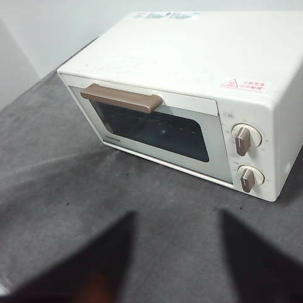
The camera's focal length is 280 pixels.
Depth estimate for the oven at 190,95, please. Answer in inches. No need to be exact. 13 in
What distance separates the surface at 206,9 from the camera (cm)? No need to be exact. 75 cm
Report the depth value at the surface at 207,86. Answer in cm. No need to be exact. 32 cm
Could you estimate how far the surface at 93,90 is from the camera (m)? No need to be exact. 0.43 m
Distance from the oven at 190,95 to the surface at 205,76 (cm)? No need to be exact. 3 cm
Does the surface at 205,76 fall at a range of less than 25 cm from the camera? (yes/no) no
